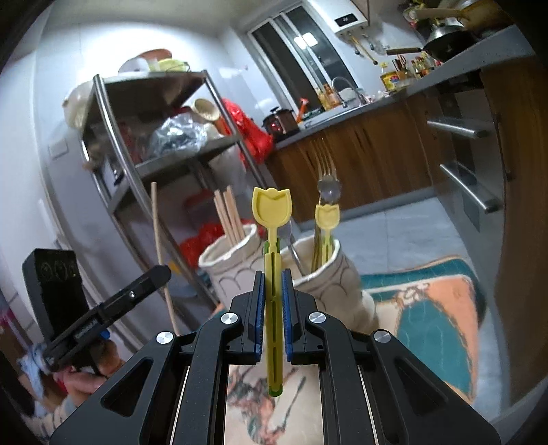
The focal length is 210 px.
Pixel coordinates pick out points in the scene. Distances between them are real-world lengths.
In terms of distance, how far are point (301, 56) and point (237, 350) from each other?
2.416 meters

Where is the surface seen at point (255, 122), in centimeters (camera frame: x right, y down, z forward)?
(-17.0, -94.1, 175.0)

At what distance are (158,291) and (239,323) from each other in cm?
87.0

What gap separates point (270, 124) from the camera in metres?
1.600

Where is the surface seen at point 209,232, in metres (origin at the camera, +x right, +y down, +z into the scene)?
(-0.240, 0.024, 0.759)

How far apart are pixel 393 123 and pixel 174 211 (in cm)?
143.8

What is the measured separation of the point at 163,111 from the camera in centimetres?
92.4

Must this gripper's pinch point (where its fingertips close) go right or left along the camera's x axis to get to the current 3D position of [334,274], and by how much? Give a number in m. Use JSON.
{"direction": "right", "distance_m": 0.051}

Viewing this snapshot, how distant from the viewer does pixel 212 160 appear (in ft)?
3.356

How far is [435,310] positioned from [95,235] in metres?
0.993

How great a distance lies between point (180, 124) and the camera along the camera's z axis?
613 mm

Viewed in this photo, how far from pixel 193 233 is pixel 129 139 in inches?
22.08

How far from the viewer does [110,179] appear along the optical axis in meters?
0.623

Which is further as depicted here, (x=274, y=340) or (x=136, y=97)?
(x=136, y=97)

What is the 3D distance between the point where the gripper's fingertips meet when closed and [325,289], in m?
0.065

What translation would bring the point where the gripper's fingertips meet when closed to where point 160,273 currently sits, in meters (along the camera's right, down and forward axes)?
(-0.101, 0.005, 0.034)

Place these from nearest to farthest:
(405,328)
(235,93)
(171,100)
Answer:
1. (405,328)
2. (171,100)
3. (235,93)

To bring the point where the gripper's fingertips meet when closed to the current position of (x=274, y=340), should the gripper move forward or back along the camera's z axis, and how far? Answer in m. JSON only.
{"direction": "back", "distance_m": 0.020}

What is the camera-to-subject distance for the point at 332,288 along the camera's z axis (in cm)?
17.5

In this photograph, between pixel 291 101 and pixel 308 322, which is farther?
pixel 291 101

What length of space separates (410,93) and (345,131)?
59.4cm

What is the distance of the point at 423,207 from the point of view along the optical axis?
3.981ft

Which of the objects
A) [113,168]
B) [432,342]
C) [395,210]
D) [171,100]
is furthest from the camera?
[395,210]

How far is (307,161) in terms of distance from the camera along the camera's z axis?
154.3cm

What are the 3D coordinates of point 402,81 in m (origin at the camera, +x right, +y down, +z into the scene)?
(1.019, -1.148, 1.148)

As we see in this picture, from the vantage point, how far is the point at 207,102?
3.882 feet

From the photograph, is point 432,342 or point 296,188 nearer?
point 432,342
